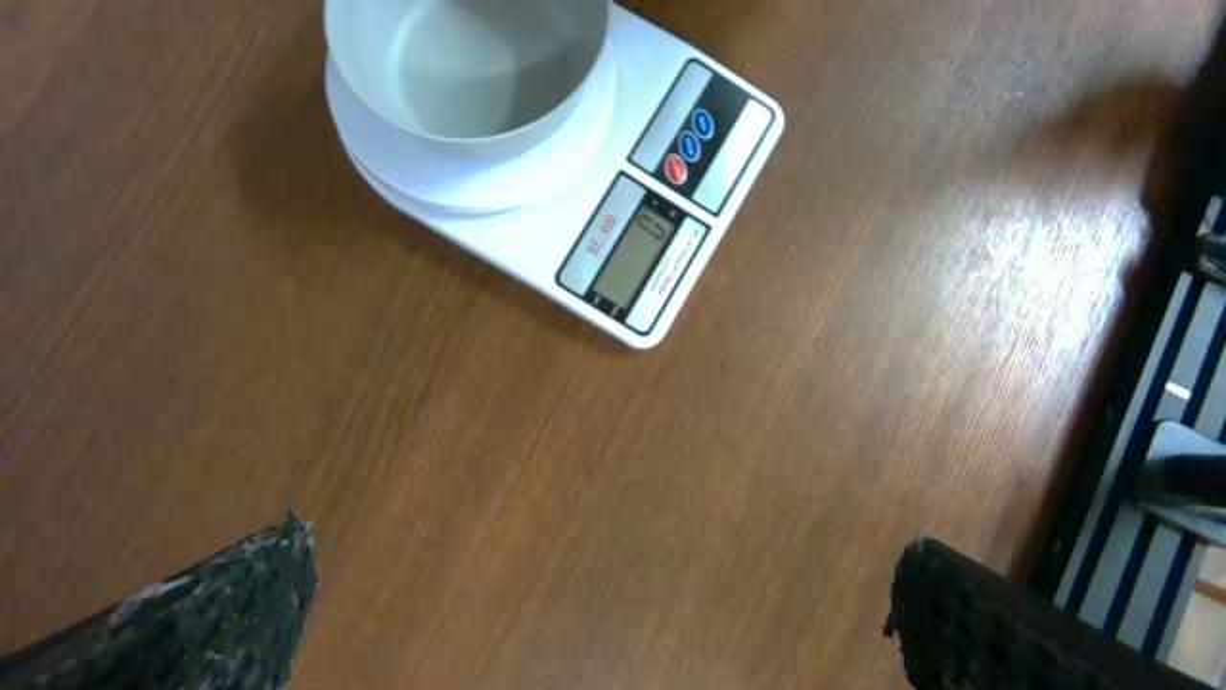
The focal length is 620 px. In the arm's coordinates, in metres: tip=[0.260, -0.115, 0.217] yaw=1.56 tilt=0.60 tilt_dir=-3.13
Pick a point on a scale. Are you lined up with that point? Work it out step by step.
Scale: at (594, 213)
Where the gripper would land, going straight down: (617, 476)
Gap right in the image ≈ -0.012 m
Gap up in the image ≈ 0.131 m
Image right, in the arm's axes = (cos(yaw), sin(yaw)) = (cos(1.56), sin(1.56)) = (0.011, 1.000)
Image up, in the arm's axes = (-sin(yaw), cos(yaw)) = (-1.000, 0.011)
Move = gap right * image right + gap up * image up = -0.012 * (0.011, 1.000) + 0.131 * (-1.000, 0.011) = (-0.131, -0.011) m
New position = tip + move = (0.260, -0.115) + (-0.131, -0.011) = (0.129, -0.126) m
Distance to move = sqrt((-0.131)^2 + (-0.011)^2) = 0.131 m
Lined up (within 0.02 m)? 0.131 >= 0.02, so no
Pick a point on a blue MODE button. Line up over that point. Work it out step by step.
Blue MODE button: at (703, 125)
Where the gripper would land, going straight down: (617, 476)
Gap right in the image ≈ 0.044 m
Gap up in the image ≈ 0.181 m
Image right, in the arm's axes = (cos(yaw), sin(yaw)) = (cos(1.56), sin(1.56)) = (0.011, 1.000)
Image up, in the arm's axes = (-sin(yaw), cos(yaw)) = (-1.000, 0.011)
Move = gap right * image right + gap up * image up = 0.044 * (0.011, 1.000) + 0.181 * (-1.000, 0.011) = (-0.181, 0.046) m
New position = tip + move = (0.260, -0.115) + (-0.181, 0.046) = (0.079, -0.069) m
Distance to move = sqrt((-0.181)^2 + 0.046^2) = 0.187 m
Already lined up (within 0.02 m)? 0.187 >= 0.02, so no
